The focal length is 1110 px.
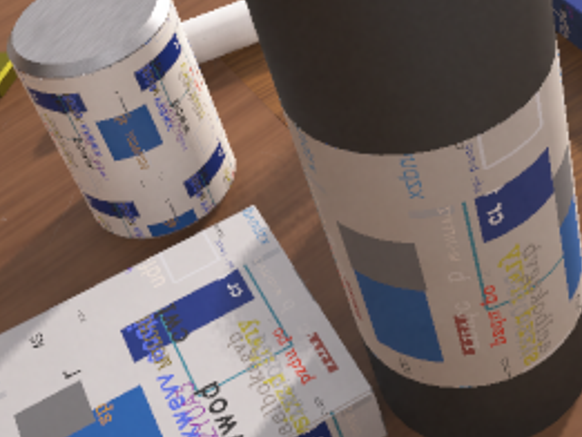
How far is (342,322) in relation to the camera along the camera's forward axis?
1.571ft

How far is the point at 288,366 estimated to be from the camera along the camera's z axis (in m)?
0.433

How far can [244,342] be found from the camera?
447mm

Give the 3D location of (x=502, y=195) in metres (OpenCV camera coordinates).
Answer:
(0.063, -0.007, 0.330)

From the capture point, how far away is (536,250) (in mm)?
354

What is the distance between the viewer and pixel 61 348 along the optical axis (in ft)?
1.540

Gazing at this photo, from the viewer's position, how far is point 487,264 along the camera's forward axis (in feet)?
1.139

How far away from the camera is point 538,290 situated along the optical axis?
1.203 feet

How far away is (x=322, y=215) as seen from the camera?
1.204 ft

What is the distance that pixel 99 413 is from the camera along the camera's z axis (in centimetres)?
44.2

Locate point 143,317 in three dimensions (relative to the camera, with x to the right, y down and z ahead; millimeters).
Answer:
(-60, 40, 469)
